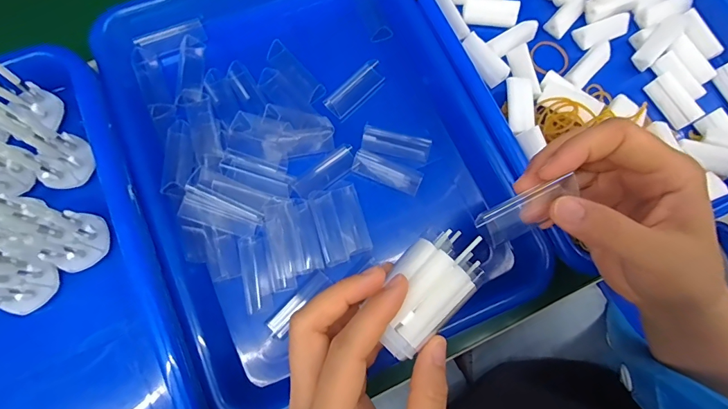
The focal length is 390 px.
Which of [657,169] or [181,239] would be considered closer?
[657,169]

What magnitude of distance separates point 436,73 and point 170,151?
211 millimetres

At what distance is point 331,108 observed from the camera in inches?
12.88

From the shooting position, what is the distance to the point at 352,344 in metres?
0.172

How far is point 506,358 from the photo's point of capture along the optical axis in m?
0.441

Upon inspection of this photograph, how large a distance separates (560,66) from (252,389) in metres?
0.350

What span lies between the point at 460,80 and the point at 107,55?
10.73 inches

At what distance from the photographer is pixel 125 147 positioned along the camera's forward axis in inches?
11.21

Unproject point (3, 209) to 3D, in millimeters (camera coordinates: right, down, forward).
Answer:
(-233, 4, 260)

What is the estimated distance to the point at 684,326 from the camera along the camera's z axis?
8.71 inches

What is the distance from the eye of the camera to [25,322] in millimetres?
260

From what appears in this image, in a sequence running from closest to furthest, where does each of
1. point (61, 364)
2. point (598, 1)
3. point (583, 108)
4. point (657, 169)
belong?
point (657, 169) → point (61, 364) → point (583, 108) → point (598, 1)

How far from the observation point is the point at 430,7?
32.0cm

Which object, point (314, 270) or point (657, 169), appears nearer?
point (657, 169)

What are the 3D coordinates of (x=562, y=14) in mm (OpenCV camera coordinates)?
(169, -162, 336)

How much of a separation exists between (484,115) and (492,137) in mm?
18

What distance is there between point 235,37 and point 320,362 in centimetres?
28.4

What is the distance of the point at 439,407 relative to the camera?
7.30 inches

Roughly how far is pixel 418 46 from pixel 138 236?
25.0 cm

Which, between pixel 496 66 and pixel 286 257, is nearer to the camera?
pixel 286 257

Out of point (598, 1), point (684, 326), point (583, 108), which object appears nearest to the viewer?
point (684, 326)

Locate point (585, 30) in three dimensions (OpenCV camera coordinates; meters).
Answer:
(0.187, -0.146, 0.331)

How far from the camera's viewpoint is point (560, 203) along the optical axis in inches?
7.66
